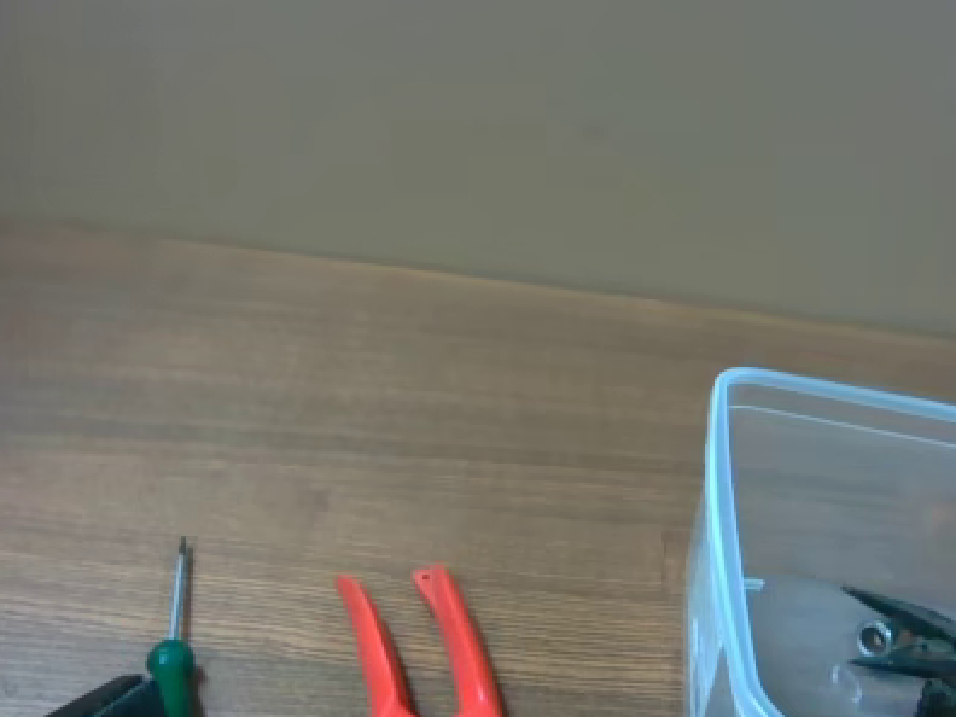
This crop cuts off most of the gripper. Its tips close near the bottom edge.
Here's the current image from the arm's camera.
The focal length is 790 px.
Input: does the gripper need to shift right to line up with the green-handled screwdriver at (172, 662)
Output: nope
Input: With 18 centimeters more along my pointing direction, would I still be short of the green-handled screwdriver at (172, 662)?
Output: nope
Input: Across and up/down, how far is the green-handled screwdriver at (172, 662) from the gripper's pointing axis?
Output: left 13.2 centimeters, then down 12.1 centimeters
